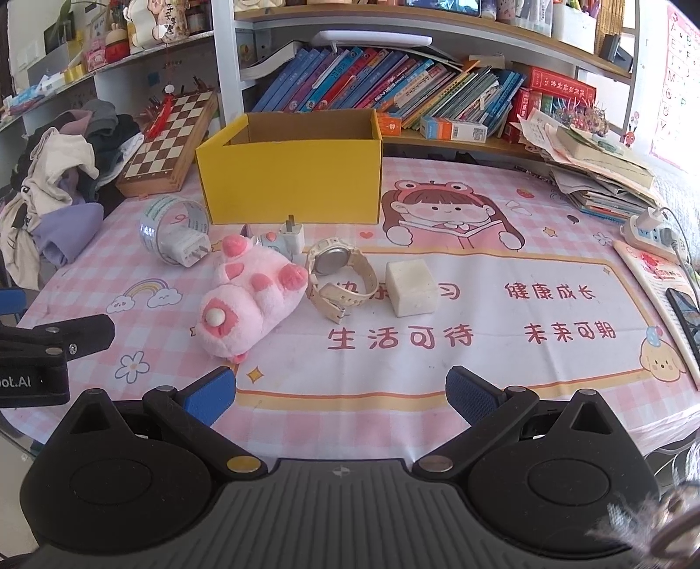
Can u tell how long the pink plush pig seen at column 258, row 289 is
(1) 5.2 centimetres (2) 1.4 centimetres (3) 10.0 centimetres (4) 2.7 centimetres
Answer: 3
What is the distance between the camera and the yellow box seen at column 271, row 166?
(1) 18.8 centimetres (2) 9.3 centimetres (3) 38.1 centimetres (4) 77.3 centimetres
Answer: 3
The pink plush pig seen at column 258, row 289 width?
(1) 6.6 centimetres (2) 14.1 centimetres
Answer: 1
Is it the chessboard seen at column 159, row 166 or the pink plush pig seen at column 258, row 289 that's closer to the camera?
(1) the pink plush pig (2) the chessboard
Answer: 1
